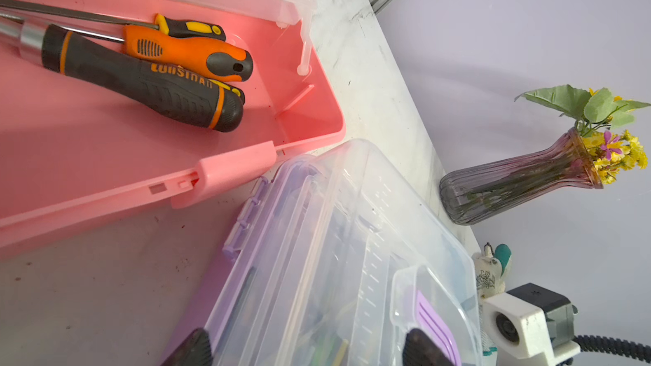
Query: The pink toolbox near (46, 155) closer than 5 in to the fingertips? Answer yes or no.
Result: no
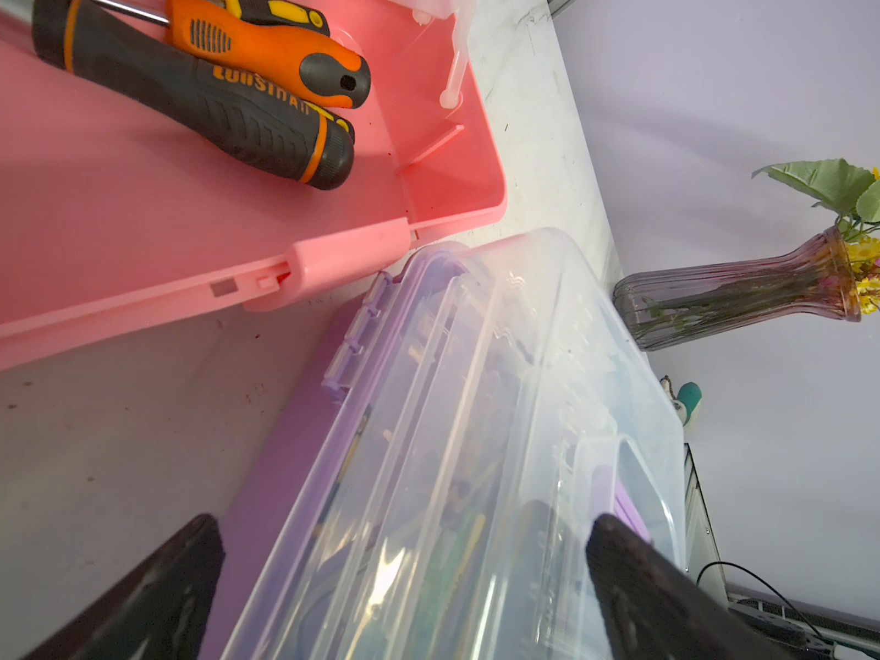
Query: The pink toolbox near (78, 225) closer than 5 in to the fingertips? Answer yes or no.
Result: no
